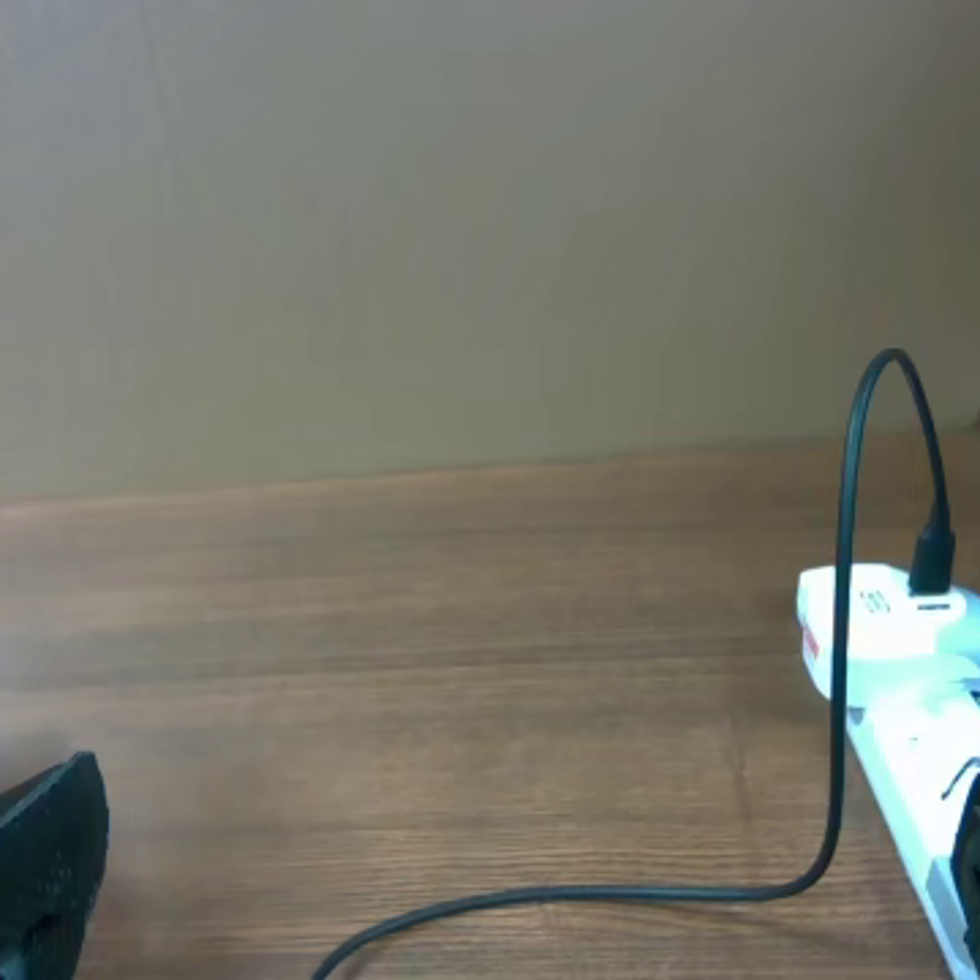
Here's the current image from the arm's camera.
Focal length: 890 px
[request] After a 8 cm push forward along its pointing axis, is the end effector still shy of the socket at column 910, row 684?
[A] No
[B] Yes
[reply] B
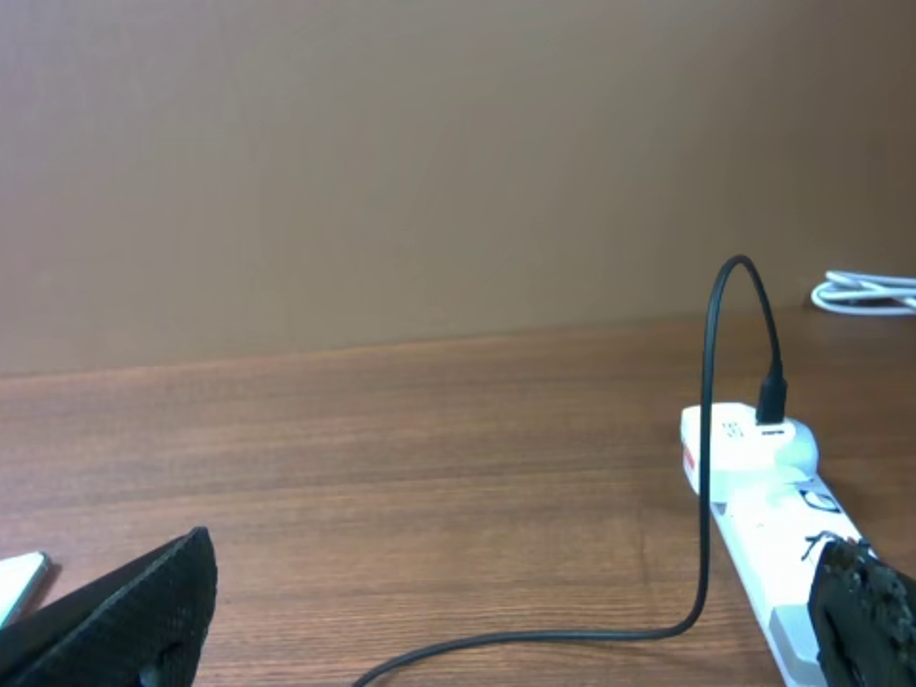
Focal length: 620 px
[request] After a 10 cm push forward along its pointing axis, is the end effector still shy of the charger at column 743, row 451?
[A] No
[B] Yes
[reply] B
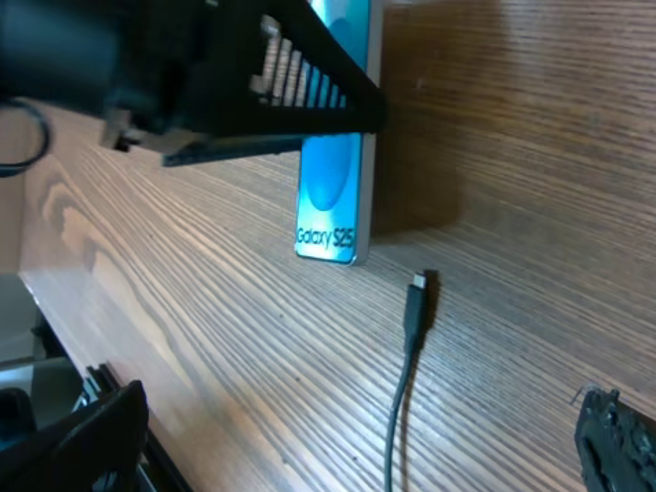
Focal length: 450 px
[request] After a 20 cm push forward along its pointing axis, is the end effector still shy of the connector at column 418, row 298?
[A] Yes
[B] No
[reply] B
